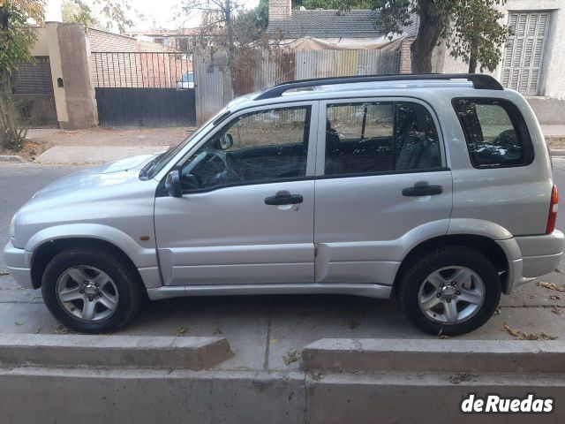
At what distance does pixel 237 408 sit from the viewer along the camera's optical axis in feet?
9.41

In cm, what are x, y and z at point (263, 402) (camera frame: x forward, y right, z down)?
(289, -12, 117)

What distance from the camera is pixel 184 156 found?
3.41 metres

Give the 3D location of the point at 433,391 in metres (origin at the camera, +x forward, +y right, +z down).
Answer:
(2.83, 0.91, 1.09)

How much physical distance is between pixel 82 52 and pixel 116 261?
13516mm

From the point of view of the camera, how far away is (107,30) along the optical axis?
66.5 feet

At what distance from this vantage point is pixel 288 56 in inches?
595

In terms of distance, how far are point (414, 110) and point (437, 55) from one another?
1220cm

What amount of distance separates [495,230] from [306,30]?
17.3 metres

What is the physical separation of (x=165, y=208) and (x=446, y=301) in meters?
2.15

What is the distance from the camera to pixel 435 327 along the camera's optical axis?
347cm

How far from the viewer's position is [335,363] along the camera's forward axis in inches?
117

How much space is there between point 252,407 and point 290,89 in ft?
7.41

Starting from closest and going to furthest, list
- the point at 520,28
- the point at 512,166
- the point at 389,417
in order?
the point at 389,417
the point at 512,166
the point at 520,28

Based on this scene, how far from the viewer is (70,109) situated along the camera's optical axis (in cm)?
1515

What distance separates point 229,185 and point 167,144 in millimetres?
10484

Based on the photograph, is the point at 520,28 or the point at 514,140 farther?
the point at 520,28

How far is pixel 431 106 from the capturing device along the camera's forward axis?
3328 mm

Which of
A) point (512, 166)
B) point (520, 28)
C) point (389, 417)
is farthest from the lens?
point (520, 28)

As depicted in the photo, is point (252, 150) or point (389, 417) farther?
point (252, 150)

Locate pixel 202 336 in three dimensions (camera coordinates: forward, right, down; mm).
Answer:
(3301, -562, 879)

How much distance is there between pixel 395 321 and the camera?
380 centimetres
